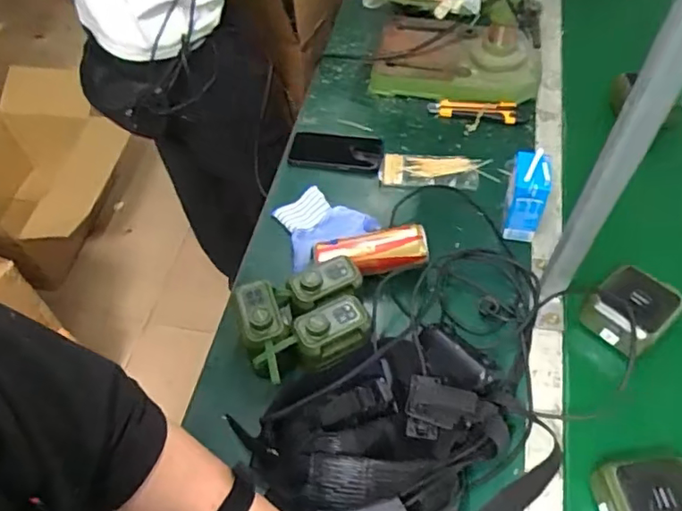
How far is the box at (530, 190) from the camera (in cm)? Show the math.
Edge pixels: (537, 149), (519, 241)
Physical span ~ 12.7 cm
Span in the image = sqrt((537 - 519)**2 + (241 - 149)**2) = 94 px
Focal length ~ 560 px
Distance from the camera = focal length * physical span / span in the image = 560 * 12.7 / 94 = 75.7 cm
